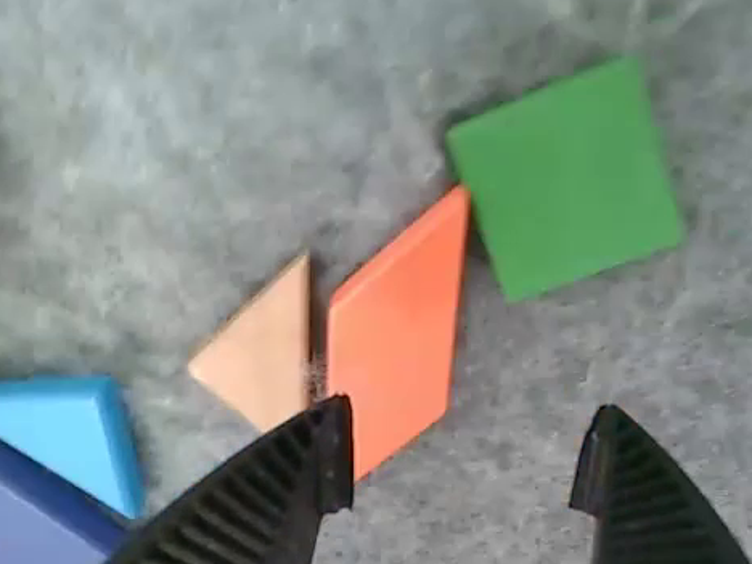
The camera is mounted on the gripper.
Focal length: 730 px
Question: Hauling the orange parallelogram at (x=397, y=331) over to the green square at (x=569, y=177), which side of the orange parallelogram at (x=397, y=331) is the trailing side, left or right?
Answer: left

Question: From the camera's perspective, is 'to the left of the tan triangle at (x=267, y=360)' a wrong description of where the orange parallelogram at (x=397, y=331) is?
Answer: yes

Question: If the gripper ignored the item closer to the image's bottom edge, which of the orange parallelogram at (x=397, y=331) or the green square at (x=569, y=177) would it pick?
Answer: the green square

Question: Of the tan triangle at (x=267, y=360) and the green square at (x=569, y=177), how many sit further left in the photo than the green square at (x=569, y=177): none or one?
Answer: one

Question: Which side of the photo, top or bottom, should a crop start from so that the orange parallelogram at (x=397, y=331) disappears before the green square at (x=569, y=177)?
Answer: bottom

